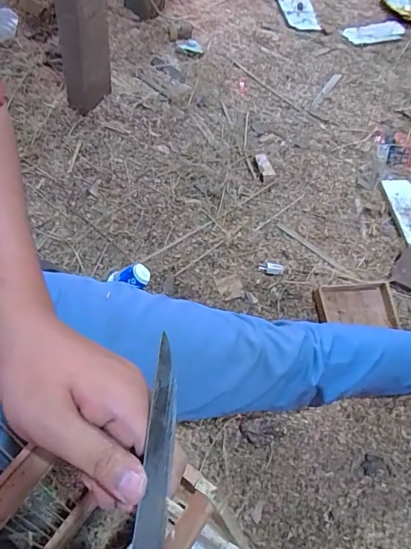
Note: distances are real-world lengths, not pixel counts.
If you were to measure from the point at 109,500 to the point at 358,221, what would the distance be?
1004mm

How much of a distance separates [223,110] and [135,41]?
34.0cm

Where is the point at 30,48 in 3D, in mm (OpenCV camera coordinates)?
(-475, -613, 1176)

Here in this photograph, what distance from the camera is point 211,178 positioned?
1081 mm

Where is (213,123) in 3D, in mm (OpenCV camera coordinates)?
(21, -411, 1196)

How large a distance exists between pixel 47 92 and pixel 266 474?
3.352 feet

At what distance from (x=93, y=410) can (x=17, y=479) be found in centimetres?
9.2

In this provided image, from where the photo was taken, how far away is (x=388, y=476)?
801 mm

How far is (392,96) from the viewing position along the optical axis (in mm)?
1416

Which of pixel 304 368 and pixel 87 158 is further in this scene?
pixel 87 158

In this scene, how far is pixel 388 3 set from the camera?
1.612 m

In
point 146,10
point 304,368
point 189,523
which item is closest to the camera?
point 189,523

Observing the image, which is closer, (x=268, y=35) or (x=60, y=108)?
(x=60, y=108)

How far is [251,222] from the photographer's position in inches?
41.47

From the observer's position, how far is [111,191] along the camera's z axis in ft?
3.370

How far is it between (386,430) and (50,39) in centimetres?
126.5

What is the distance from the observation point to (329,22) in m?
1.553

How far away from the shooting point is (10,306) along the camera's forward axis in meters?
0.260

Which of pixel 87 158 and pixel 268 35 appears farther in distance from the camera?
pixel 268 35

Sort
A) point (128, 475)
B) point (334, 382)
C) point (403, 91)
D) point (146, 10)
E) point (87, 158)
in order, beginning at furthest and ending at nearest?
point (403, 91), point (146, 10), point (87, 158), point (334, 382), point (128, 475)

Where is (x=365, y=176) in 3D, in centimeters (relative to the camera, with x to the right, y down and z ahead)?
(42.8, -26.2, 118.4)

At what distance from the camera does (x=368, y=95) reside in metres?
1.400

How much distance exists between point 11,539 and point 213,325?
1.540ft
